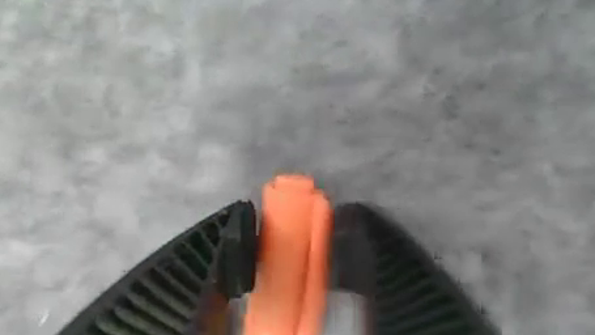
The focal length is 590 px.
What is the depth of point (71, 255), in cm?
15.5
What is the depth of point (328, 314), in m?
0.146
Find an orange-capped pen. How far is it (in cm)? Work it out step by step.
Pixel: (284, 296)
Edges: (247, 304), (322, 315)
Size in pixels = sqrt((322 - 247)**2 + (315 - 304)**2) = 76 px
True size ~ 1.7 cm
Distance = focal length * true size / size in pixels = 590 * 1.7 / 76 = 13.2 cm
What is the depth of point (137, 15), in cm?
14.5
